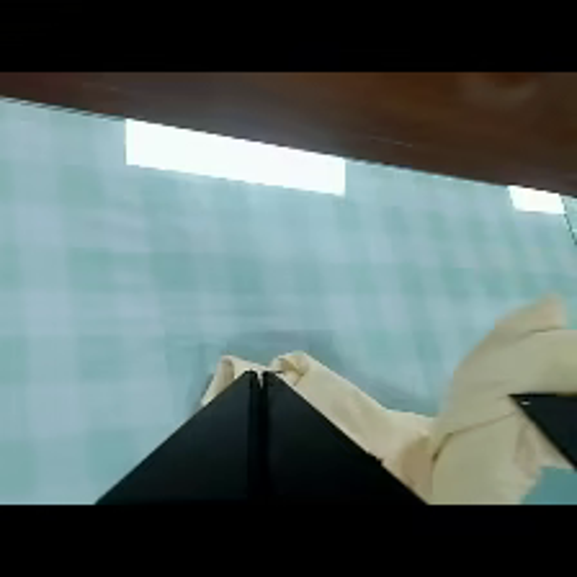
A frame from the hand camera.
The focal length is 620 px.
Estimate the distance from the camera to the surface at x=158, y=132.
Approximately 61.7 cm

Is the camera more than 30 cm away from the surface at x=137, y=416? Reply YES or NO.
YES

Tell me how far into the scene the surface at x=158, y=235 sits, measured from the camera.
Approximately 57.6 cm

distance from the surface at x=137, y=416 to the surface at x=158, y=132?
Approximately 28.4 cm

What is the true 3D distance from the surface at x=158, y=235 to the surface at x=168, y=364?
Approximately 12.3 cm

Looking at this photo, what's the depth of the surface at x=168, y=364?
Approximately 53.9 cm

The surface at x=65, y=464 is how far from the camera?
Approximately 46.7 cm

